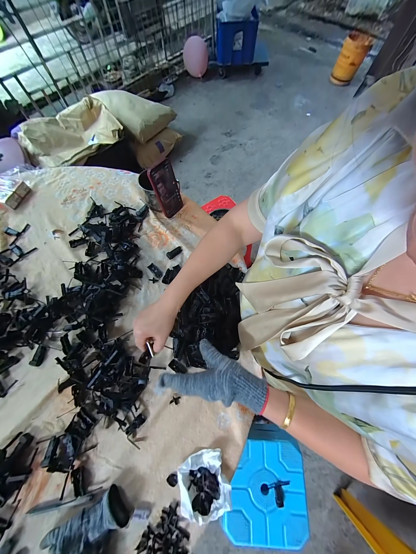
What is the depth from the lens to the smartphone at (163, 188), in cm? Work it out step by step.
Edges: (157, 164), (176, 213)
True size parallel to the image plane ~ 15.4 cm
Size in the image = sqrt((176 - 157)**2 + (213 - 164)**2) = 53 px
Focal length ~ 190 px
Distance from the camera = focal length * true size / size in the image = 190 * 15.4 / 53 = 55.2 cm
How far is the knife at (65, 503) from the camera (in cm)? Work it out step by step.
Edges: (26, 513), (103, 493)
True size parallel to the image plane ~ 15.3 cm
Size in the image = sqrt((103 - 26)**2 + (513 - 493)**2) = 80 px
Distance from the camera = focal length * true size / size in the image = 190 * 15.3 / 80 = 36.3 cm
